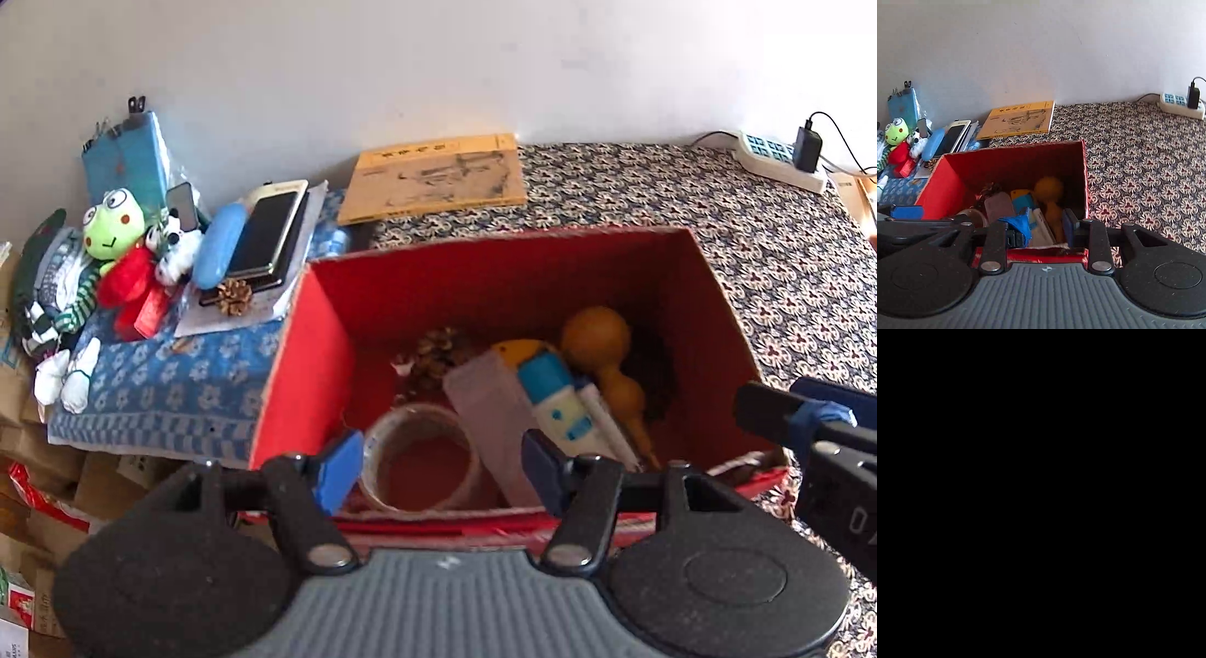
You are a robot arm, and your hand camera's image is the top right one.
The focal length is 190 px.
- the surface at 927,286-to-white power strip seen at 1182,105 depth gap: 41.7 centimetres
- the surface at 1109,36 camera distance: 45.3 centimetres
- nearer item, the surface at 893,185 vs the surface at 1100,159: The surface at 1100,159
